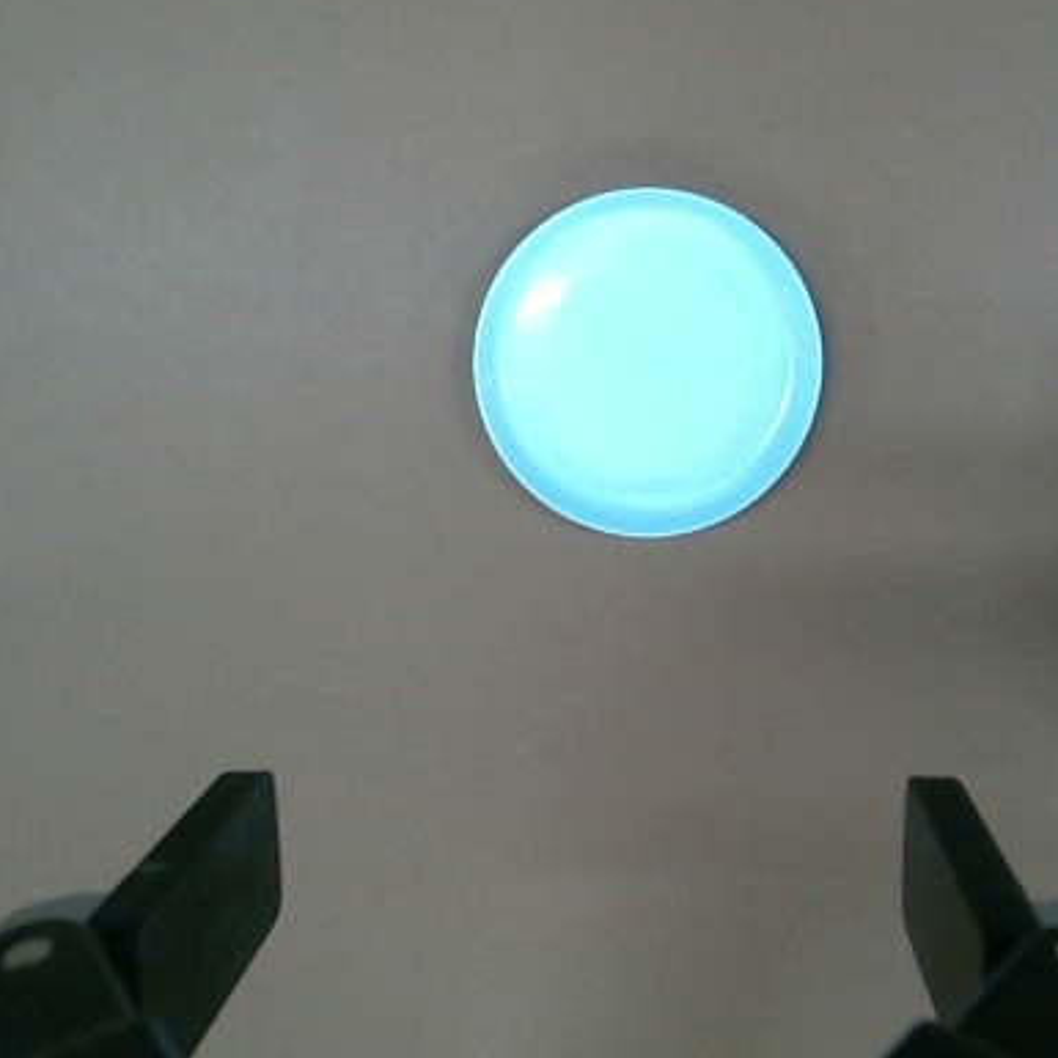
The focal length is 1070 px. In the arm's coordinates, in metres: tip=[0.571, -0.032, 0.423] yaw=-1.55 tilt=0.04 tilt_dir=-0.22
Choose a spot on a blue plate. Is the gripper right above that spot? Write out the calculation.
Blue plate: pixel (644, 361)
Where the gripper would land: (632, 512)
Offset right in the picture ≈ 0.008 m
Offset up in the picture ≈ 0.082 m
Picture right, in the arm's axes = (cos(yaw), sin(yaw)) = (cos(-1.55), sin(-1.55)) = (0.021, -1.000)
Picture up, in the arm's axes = (-sin(yaw), cos(yaw)) = (1.000, 0.021)
Move = offset right × picture right + offset up × picture up = 0.008 × (0.021, -1.000) + 0.082 × (1.000, 0.021) = (0.082, -0.006) m
Goal = tip + move = (0.571, -0.032) + (0.082, -0.006) = (0.653, -0.038) m
Distance to move = √(0.082² + (-0.006)²) = 0.082 m
Lined up (within 0.02 m)? 0.082 ≥ 0.02, so no
